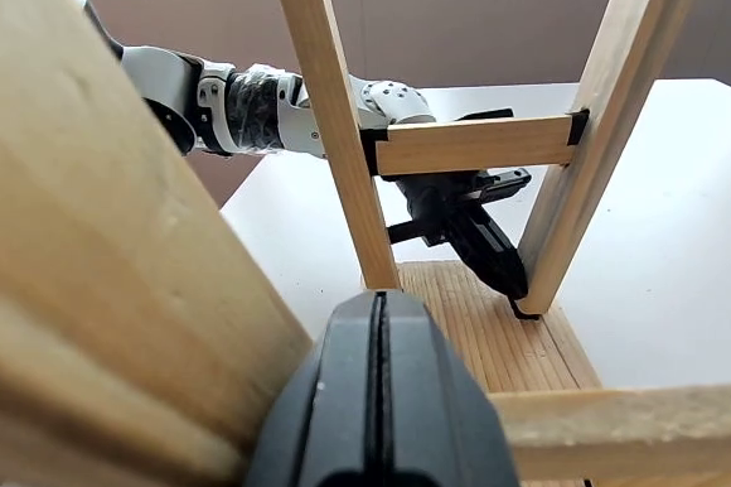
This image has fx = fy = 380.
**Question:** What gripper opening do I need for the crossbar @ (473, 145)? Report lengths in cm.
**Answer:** ~2.6 cm

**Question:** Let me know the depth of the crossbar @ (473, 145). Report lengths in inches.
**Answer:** ~8.1 in

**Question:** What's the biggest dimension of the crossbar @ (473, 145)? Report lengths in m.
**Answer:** ~0.104 m

